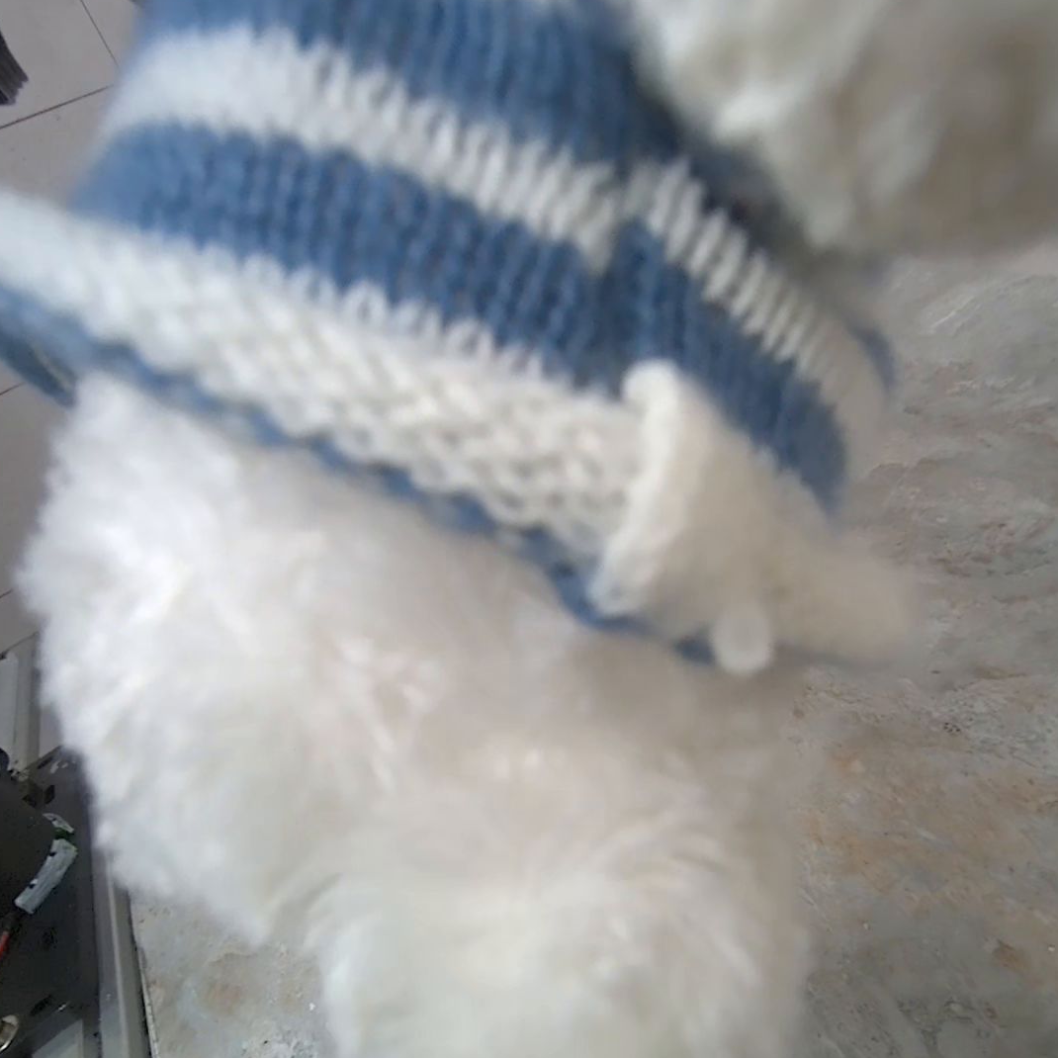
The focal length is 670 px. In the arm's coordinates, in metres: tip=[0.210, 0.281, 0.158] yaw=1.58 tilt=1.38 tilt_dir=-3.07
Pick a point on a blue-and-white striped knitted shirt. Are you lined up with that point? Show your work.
Blue-and-white striped knitted shirt: pixel (396, 239)
Where the gripper would land if lowered vertically: (561, 1007)
Gap right in the picture ≈ 0.015 m (as if seen from straight overhead; perspective puts the point's pixel left of the landing spot)
Gap up in the picture ≈ 0.007 m
Picture right, in the arm's axes = (cos(yaw), sin(yaw)) = (cos(1.58), sin(1.58)) = (-0.009, 1.000)
Picture up, in the arm's axes = (-sin(yaw), cos(yaw)) = (-1.000, -0.009)
Move = gap right × picture right + gap up × picture up = 0.015 × (-0.009, 1.000) + 0.007 × (-1.000, -0.009) = (-0.007, 0.015) m
Target = tip + move = (0.210, 0.281) + (-0.007, 0.015) = (0.203, 0.296) m
Distance to move = √((-0.007)² + 0.015²) = 0.017 m
Lined up (within 0.02 m)? 0.017 < 0.02, so yes
